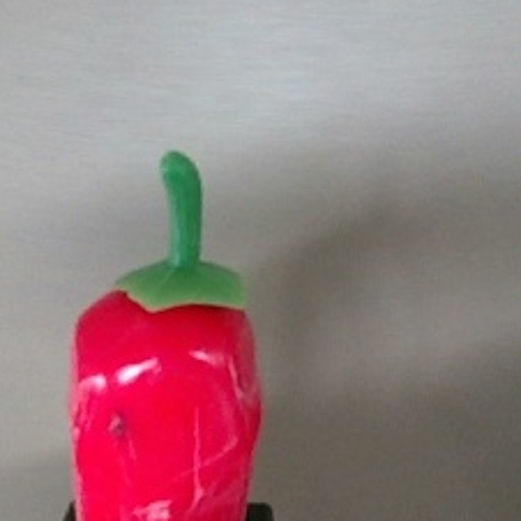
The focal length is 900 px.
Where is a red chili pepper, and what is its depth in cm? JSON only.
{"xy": [167, 397], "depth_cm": 11.8}
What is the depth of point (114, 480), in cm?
12.0
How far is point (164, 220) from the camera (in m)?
0.218
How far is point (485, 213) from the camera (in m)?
0.208
